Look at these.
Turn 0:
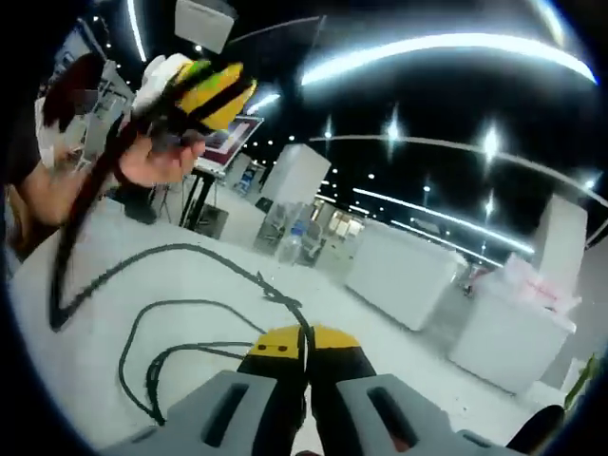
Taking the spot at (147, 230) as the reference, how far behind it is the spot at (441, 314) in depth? 0.289 m
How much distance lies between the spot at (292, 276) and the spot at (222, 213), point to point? 1.524 m
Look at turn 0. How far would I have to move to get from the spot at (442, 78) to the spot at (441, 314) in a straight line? 2.359 m
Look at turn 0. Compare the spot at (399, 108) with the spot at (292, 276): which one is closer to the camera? the spot at (292, 276)
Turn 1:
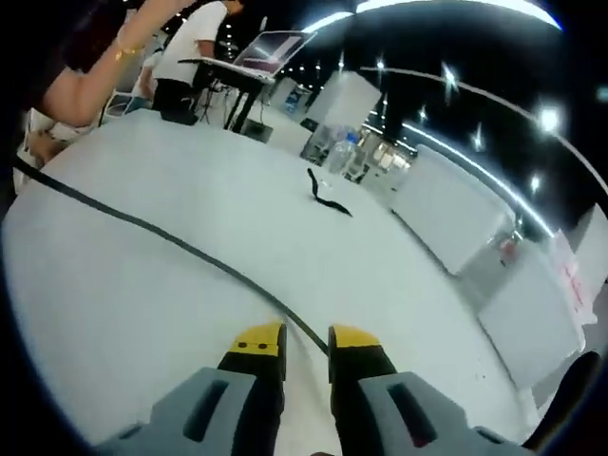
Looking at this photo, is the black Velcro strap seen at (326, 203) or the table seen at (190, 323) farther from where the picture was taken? the black Velcro strap
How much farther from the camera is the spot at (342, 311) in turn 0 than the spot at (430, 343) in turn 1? 0.304 m
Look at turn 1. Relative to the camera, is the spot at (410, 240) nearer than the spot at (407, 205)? yep
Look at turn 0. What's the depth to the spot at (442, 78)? 1.411 m
